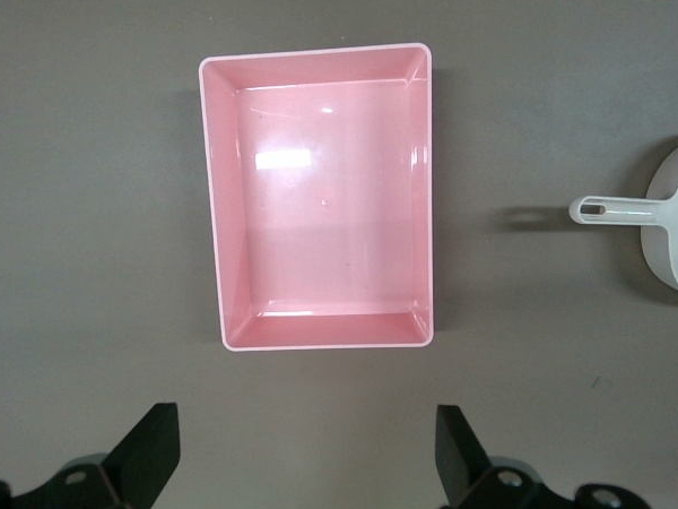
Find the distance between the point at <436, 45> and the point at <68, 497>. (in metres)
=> ~0.573 m
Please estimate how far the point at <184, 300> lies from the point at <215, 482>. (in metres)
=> My estimate is 0.278 m.
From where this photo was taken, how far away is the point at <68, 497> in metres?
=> 0.096 m or so.
